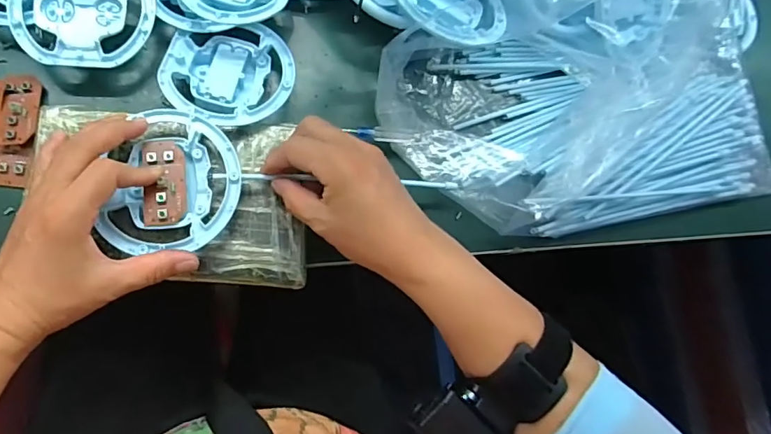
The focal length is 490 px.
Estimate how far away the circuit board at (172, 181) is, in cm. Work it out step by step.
Edges: (163, 139), (165, 227)
Actual size ≈ 6.2 cm
Size in pixels = √((165 − 163)² + (227 − 139)²) = 88 px
Distance from the camera = focal length × actual size / size in pixels = 490 × 6.2 / 88 = 34.5 cm
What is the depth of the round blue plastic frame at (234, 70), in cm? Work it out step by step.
Edges: (157, 76), (295, 76)
Actual size ≈ 11.1 cm
Size in pixels = 295 − 157 = 138 px
Distance from the camera = focal length × actual size / size in pixels = 490 × 11.1 / 138 = 39.4 cm
